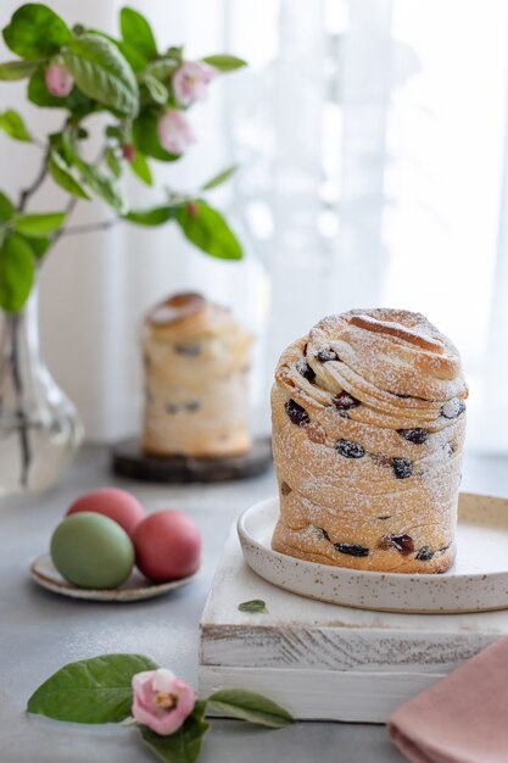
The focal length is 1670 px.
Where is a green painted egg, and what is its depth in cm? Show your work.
Position in the image: (91, 551)
Opposite edges: (55, 530), (129, 572)
Apparent span = sqrt((129 - 55)^2 + (572 - 530)^2) = 85 px
Real span ≈ 5.8 cm
Depth = focal length * real span / apparent span = 1670 * 5.8 / 85 = 114.0 cm
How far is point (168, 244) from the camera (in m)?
1.651
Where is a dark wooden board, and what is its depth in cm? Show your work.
Position in the image: (188, 466)
Opposite edges: (111, 464), (272, 462)
Apparent span = sqrt((272 - 111)^2 + (464 - 462)^2) = 161 px
Real span ≈ 14.4 cm
Depth = focal length * real span / apparent span = 1670 * 14.4 / 161 = 149.4 cm
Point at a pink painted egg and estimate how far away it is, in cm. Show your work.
Position in the image: (111, 507)
Opposite edges: (78, 499), (145, 516)
Apparent span = sqrt((145 - 78)^2 + (516 - 499)^2) = 69 px
Real span ≈ 5.0 cm
Depth = focal length * real span / apparent span = 1670 * 5.0 / 69 = 121.0 cm
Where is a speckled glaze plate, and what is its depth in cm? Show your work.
Position in the image: (111, 595)
Opposite edges: (31, 577), (193, 579)
Apparent span = sqrt((193 - 31)^2 + (579 - 577)^2) = 162 px
Real span ≈ 11.3 cm
Depth = focal length * real span / apparent span = 1670 * 11.3 / 162 = 116.5 cm
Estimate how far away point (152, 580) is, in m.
1.176
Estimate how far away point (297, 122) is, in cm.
157.4
